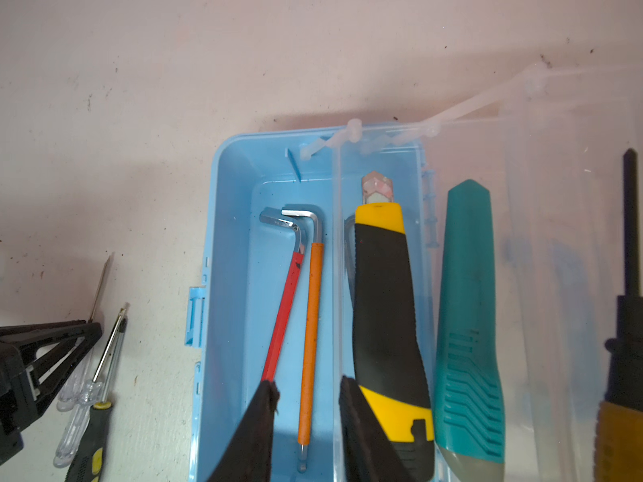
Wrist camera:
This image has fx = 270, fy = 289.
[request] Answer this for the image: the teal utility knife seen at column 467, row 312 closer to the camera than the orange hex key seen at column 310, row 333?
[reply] yes
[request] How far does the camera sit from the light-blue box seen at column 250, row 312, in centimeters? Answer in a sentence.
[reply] The distance from the camera to the light-blue box seen at column 250, row 312 is 25.2 cm.
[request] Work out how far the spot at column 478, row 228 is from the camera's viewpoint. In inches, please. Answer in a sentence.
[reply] Measured from the camera, the spot at column 478, row 228 is 6.6 in away.
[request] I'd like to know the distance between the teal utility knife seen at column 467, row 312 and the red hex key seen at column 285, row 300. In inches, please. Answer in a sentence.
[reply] distance from the teal utility knife seen at column 467, row 312 to the red hex key seen at column 285, row 300 is roughly 5.7 in
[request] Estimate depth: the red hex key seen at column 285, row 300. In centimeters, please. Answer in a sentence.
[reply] The range from the camera to the red hex key seen at column 285, row 300 is 24.4 cm.
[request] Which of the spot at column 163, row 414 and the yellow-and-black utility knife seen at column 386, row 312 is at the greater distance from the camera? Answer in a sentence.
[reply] Given the spot at column 163, row 414 and the yellow-and-black utility knife seen at column 386, row 312, the farther one from the lens is the spot at column 163, row 414.
